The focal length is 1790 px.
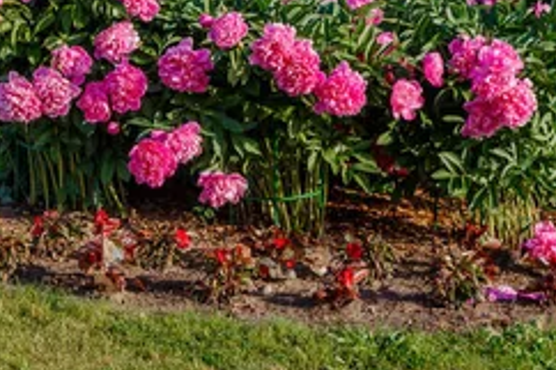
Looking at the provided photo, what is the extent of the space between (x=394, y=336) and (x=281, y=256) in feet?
2.06

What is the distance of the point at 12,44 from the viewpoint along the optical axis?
569 centimetres

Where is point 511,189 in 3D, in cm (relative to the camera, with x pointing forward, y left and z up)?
(572, -74, -1)

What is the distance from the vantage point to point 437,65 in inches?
217

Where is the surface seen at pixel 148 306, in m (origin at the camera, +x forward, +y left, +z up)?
(5.26, 0.38, -0.36)

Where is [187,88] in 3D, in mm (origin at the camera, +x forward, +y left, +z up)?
(5506, 279, 297)

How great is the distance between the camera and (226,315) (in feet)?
17.0

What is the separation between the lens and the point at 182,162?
220 inches

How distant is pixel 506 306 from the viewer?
529 centimetres

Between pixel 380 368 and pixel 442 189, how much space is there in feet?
3.70

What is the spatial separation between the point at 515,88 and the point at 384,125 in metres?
0.57

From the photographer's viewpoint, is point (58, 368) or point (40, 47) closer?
point (58, 368)

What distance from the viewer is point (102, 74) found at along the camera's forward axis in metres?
5.70

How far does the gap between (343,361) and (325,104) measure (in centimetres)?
93

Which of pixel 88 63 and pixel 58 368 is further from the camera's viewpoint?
pixel 88 63

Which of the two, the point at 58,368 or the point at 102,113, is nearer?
the point at 58,368

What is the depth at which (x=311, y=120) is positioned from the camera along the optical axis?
561 centimetres

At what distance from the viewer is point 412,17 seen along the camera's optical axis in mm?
5942

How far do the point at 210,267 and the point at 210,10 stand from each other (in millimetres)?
883

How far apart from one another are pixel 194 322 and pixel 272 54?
851mm

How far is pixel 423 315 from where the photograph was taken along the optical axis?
5205 mm
